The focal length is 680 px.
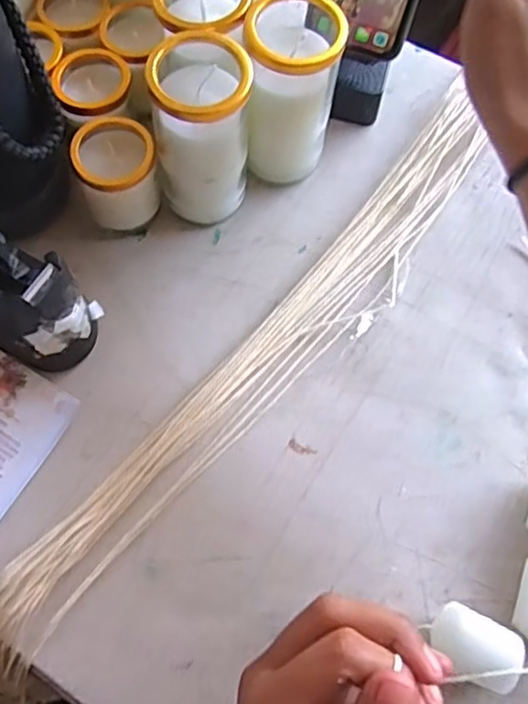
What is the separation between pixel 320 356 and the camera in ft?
1.67

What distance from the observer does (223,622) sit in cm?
44.4

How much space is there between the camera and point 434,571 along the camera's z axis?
461mm

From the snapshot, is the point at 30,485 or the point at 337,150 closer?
the point at 30,485

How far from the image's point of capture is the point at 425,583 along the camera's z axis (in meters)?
0.46

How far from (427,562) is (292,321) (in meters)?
0.19

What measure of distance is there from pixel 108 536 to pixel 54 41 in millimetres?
380

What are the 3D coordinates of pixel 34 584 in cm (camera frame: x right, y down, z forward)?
(-14.3, 14.3, 42.6)

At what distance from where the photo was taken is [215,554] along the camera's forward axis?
456 millimetres

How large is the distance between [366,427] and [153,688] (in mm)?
216

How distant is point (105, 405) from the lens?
479mm

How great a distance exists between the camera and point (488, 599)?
45.8 centimetres

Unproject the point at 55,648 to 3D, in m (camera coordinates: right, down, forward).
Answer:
(-0.129, 0.181, 0.427)

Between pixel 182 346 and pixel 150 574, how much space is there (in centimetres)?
15.8

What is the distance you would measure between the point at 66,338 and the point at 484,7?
32.0cm

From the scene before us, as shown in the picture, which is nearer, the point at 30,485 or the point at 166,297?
the point at 30,485

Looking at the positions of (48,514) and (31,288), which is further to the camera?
(48,514)

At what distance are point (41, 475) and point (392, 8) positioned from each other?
0.43 metres

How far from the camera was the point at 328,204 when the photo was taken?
557mm

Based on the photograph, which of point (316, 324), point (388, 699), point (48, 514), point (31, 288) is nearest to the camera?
point (388, 699)

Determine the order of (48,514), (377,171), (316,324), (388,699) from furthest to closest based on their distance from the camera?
(377,171)
(316,324)
(48,514)
(388,699)

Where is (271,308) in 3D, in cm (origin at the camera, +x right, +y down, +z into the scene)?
(0.5, -3.4, 51.9)

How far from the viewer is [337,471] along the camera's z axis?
0.48 meters
